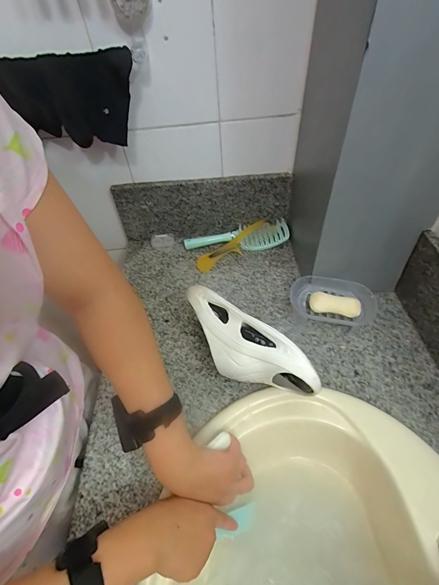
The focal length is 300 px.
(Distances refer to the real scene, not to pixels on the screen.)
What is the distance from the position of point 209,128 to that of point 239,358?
1.688 feet

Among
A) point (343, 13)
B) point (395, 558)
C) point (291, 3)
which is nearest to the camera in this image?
point (343, 13)

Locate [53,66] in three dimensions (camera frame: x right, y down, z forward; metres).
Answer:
(-0.251, -0.343, 0.459)

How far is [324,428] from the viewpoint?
47.3 cm

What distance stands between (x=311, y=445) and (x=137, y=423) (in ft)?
1.00

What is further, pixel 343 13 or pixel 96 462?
pixel 96 462

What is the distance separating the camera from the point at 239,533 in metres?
0.45

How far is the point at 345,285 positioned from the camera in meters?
0.58

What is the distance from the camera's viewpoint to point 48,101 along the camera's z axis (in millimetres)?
489

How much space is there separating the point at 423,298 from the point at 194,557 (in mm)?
533

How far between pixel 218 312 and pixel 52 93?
0.44 metres

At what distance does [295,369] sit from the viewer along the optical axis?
0.41 metres

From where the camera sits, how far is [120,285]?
1.085 feet

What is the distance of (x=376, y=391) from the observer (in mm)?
501

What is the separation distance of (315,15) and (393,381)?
592mm

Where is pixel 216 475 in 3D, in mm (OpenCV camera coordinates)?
(-4, 225, 371)

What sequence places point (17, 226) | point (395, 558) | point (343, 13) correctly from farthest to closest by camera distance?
1. point (395, 558)
2. point (343, 13)
3. point (17, 226)

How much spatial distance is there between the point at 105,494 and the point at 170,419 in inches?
7.78

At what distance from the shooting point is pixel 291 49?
524 millimetres

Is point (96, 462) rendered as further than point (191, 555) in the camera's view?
Yes

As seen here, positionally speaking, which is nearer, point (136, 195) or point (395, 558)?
point (395, 558)

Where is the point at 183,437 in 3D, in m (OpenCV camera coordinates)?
(-0.043, 0.170, 0.355)

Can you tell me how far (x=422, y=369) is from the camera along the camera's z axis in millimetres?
523
